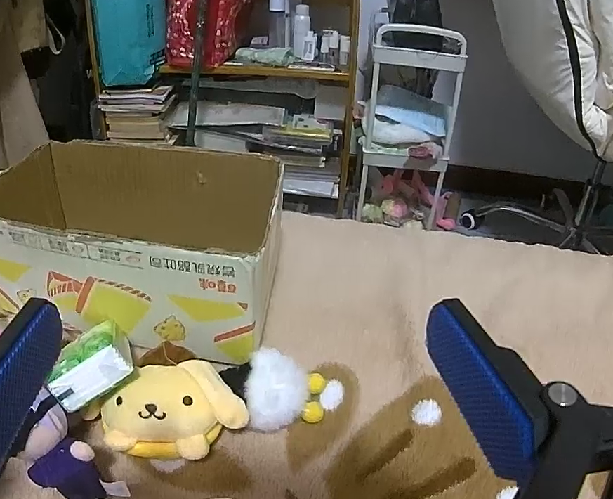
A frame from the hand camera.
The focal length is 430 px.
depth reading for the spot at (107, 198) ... 40.9 centimeters.
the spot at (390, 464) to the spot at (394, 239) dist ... 27.2 centimeters.
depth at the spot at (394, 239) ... 49.0 centimeters.
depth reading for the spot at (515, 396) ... 7.4 centimeters.
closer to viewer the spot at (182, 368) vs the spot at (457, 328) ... The spot at (457, 328).
